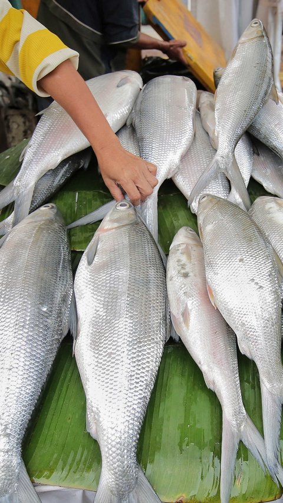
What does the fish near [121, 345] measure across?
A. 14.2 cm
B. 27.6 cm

A.

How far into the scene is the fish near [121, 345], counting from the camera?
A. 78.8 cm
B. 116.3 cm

A.

